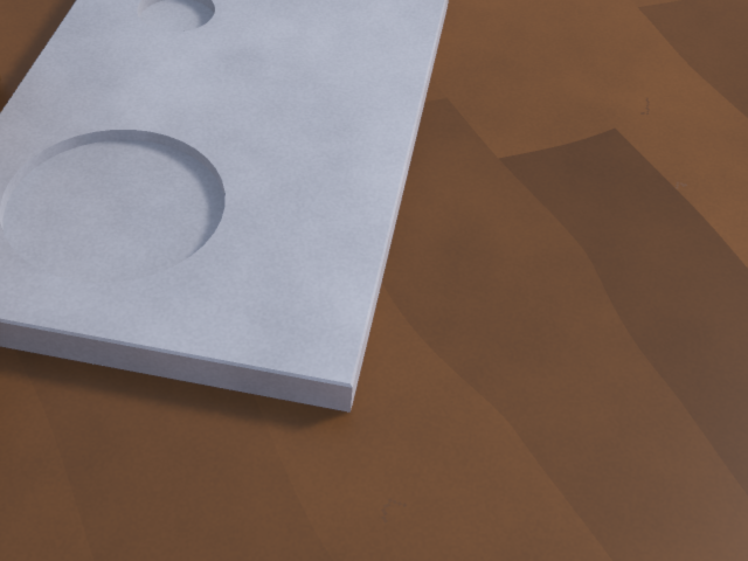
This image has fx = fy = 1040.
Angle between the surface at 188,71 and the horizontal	0 deg
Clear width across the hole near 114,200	4.9 cm
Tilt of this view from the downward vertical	42 deg
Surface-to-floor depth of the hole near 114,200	0.3 cm
